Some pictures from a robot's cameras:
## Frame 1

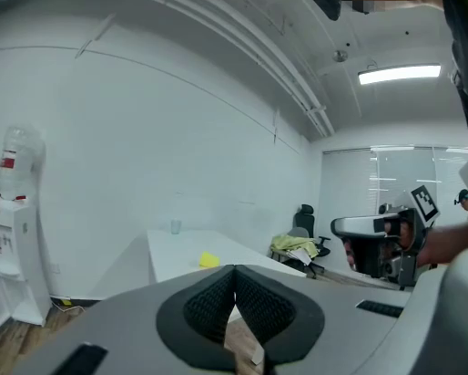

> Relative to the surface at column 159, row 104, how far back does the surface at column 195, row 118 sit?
0.22 m
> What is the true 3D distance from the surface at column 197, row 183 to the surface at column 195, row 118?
0.62 m
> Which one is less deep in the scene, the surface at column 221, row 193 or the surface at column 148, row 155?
The surface at column 148, row 155
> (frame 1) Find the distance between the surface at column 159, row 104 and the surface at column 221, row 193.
0.99 m
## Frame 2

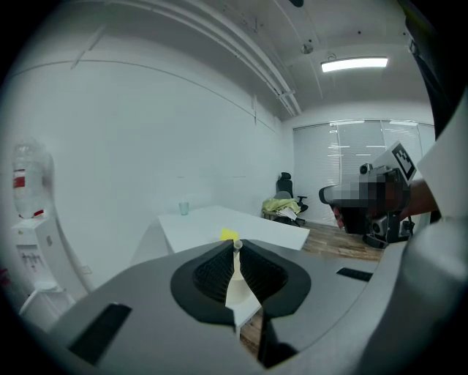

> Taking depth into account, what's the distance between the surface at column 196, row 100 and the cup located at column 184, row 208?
1.10 m
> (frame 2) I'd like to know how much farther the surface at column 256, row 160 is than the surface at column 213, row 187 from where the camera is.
0.60 m
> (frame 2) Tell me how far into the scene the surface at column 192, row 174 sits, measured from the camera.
1.03 m
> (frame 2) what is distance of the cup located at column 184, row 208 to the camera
0.81 m
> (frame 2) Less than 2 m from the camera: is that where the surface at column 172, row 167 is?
Yes
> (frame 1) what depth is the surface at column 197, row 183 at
1.23 m
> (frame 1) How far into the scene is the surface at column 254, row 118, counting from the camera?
1.71 m
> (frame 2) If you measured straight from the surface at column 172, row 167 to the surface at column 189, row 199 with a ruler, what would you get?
0.34 m
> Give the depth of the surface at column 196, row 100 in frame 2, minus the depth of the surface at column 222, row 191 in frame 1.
-0.44 m
